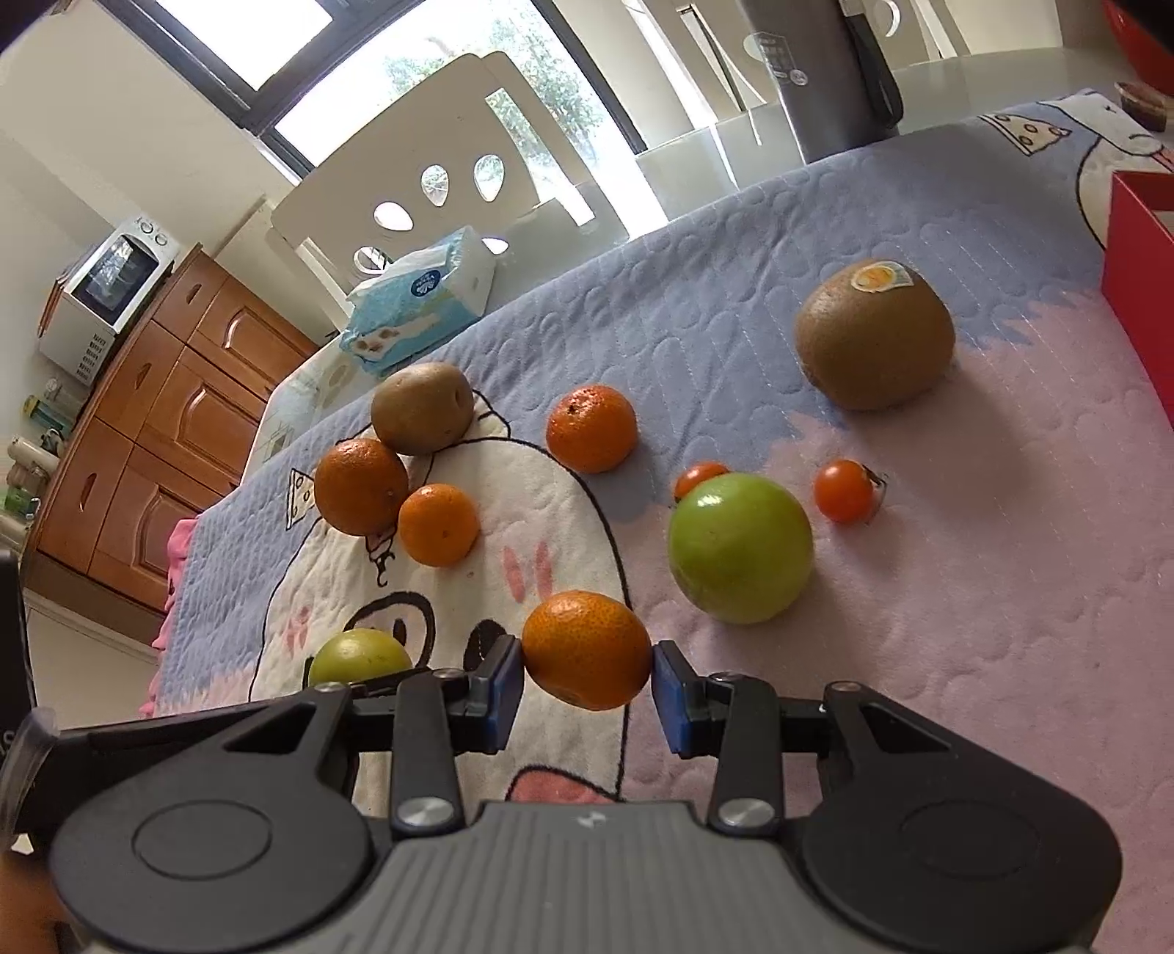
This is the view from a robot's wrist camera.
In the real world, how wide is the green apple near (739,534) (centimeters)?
4.6 cm
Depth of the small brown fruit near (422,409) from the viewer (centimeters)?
29.3 cm
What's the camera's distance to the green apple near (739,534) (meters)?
0.158 m
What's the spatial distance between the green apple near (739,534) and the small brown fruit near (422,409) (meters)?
0.204 m
